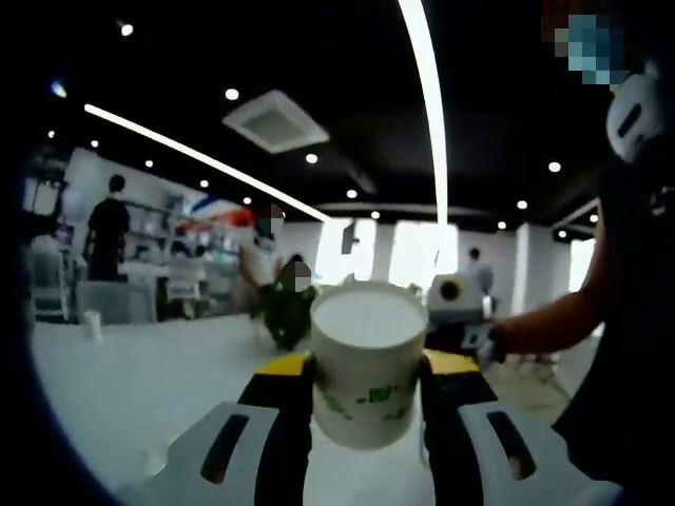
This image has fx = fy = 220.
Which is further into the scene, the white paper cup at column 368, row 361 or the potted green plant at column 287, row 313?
The potted green plant.

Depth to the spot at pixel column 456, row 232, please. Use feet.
16.8 feet.

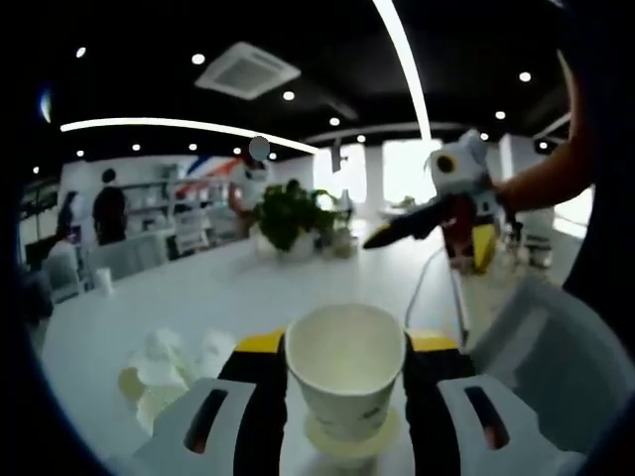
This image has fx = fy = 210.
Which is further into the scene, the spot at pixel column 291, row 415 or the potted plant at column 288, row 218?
The potted plant at column 288, row 218.

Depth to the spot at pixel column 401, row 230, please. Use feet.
0.9 feet.

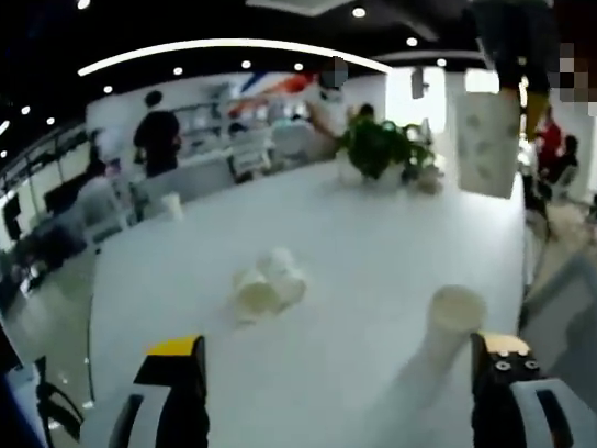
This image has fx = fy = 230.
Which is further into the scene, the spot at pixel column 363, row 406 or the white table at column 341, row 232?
The white table at column 341, row 232.

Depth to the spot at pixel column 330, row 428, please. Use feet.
0.6 feet.

